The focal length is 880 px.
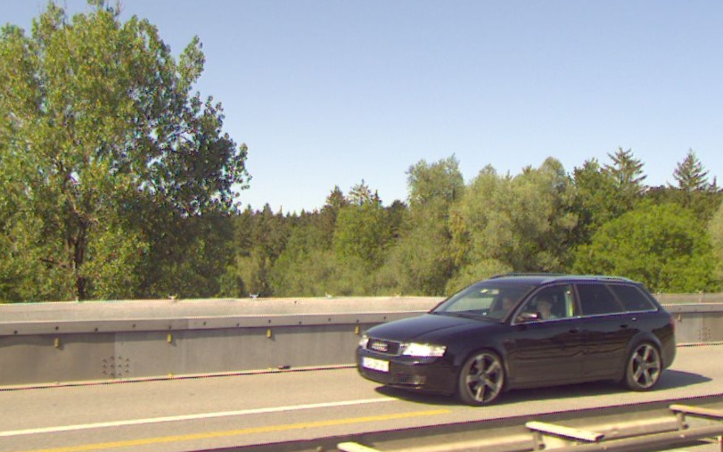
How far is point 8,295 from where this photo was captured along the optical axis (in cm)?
1655

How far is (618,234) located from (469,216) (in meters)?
12.3

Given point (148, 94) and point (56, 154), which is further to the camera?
point (148, 94)

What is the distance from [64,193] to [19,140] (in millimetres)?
6036

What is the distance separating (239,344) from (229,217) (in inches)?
1411

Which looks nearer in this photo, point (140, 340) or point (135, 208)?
point (140, 340)

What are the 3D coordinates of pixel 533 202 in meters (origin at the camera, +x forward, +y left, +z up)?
(77.23, -14.66, 1.88)

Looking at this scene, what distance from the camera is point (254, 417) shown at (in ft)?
27.3

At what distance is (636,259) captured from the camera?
72696mm

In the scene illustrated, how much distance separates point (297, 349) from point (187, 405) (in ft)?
12.2

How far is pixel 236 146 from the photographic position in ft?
159

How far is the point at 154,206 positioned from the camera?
4409cm

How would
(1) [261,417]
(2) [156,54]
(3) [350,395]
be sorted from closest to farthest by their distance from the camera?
(1) [261,417], (3) [350,395], (2) [156,54]

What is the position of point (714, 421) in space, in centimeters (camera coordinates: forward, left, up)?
(550, -213, -114)

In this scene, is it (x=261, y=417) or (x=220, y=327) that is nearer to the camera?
(x=261, y=417)

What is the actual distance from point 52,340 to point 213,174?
3599cm

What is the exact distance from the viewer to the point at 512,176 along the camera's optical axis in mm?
77573

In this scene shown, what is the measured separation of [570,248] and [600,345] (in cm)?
7135

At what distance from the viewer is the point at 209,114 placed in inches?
1861

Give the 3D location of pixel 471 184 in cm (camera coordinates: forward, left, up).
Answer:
(8021, -970, 359)

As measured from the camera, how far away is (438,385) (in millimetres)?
10640

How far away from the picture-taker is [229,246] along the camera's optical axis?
48.5 meters

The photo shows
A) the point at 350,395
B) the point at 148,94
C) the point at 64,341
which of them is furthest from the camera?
the point at 148,94
